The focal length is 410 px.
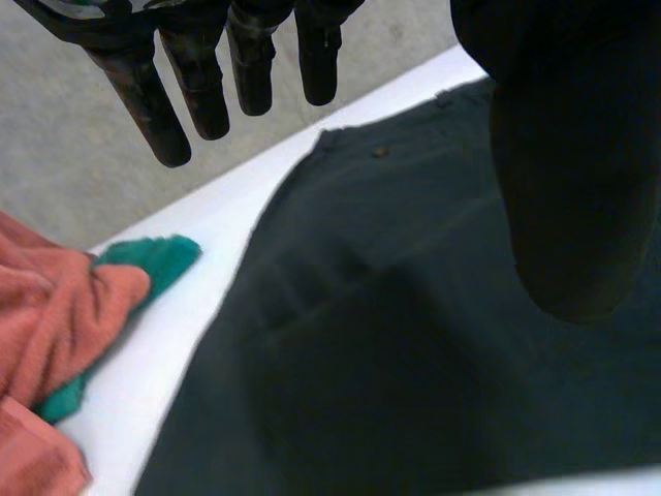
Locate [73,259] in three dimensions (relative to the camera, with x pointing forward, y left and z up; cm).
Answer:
(37.4, 23.9, -0.8)

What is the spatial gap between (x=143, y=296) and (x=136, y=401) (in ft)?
0.37

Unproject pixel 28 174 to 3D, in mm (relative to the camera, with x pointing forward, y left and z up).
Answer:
(598, 451, 115)

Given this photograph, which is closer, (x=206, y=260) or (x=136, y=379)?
(x=136, y=379)

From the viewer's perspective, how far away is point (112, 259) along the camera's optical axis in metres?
0.42

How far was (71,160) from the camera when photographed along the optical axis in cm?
61.2

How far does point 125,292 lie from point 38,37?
1.422 ft

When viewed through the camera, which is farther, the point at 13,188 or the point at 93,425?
the point at 13,188

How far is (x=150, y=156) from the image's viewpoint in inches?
25.56

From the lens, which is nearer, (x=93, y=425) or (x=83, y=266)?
(x=93, y=425)

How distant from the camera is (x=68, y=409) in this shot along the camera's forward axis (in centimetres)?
29.7

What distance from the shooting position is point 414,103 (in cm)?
56.6

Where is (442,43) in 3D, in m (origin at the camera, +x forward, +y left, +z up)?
(0.756, -0.208, 0.390)

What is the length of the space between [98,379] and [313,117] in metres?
0.55

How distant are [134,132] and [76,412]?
0.47 m

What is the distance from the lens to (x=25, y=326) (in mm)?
301

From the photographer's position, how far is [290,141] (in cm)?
69.5

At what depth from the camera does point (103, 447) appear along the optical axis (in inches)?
10.14

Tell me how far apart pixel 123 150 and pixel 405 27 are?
526mm

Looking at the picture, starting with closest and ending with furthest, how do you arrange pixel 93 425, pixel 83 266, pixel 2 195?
pixel 93 425 < pixel 83 266 < pixel 2 195

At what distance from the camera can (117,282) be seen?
14.29 inches

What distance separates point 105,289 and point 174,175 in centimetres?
35.8

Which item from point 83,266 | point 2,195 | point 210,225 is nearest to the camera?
point 83,266
